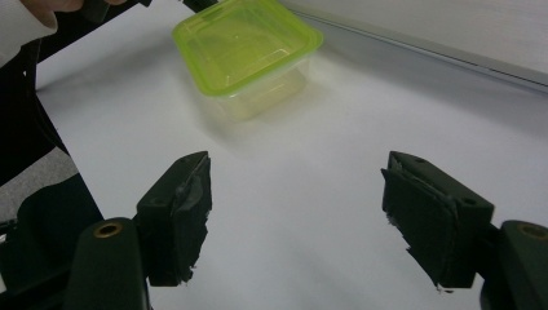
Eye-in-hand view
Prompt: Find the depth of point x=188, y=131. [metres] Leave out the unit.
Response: 0.281

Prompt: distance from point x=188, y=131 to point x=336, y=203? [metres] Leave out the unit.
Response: 0.164

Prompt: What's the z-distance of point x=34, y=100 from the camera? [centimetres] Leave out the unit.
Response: 39.7

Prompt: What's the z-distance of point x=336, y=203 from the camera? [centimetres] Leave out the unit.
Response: 20.1

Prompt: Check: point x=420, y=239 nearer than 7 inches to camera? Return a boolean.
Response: true

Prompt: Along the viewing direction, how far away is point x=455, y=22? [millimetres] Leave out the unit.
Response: 254

